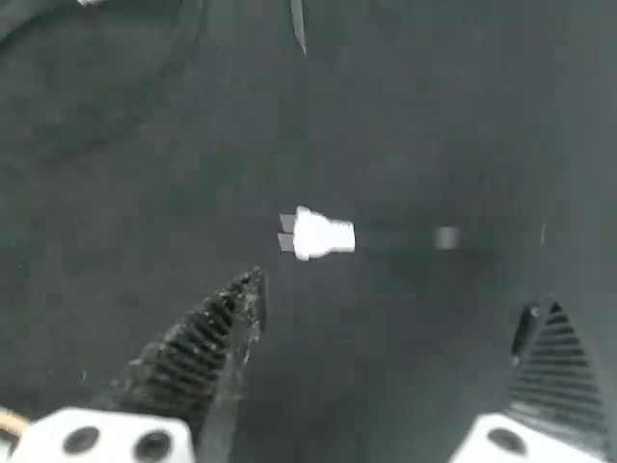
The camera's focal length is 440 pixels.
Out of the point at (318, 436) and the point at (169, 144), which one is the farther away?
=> the point at (318, 436)
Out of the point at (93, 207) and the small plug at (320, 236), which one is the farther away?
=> the small plug at (320, 236)
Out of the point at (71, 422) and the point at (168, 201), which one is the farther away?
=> the point at (168, 201)
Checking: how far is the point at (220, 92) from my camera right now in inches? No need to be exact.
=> 10in
